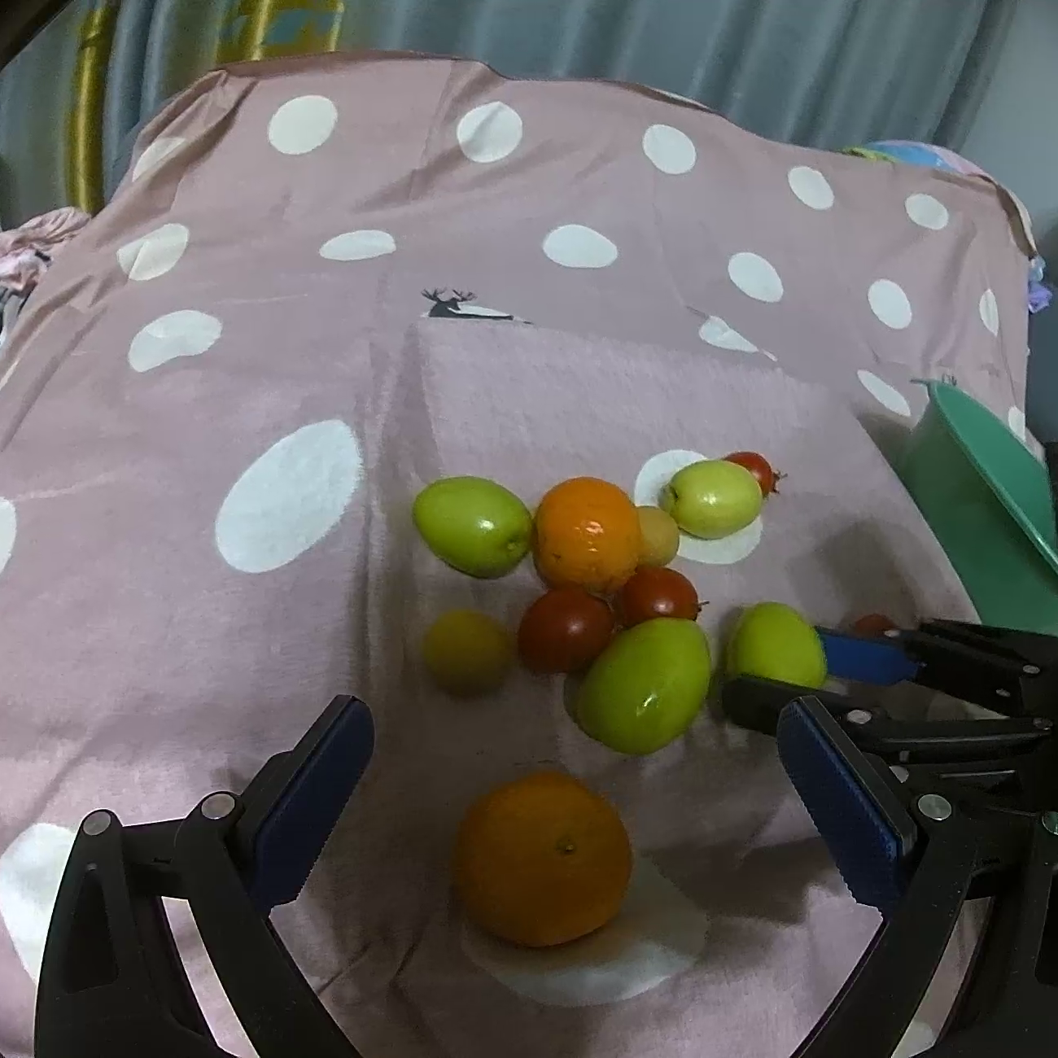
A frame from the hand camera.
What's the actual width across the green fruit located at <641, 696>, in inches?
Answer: 1.4in.
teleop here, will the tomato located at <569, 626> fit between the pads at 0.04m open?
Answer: Yes.
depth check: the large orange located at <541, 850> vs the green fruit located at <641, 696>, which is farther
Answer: The green fruit.
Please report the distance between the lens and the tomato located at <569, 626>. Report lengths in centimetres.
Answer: 15.6cm.
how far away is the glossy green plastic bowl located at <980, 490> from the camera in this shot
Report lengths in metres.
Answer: 0.192m.
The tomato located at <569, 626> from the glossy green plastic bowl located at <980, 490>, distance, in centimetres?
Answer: 21.8cm.
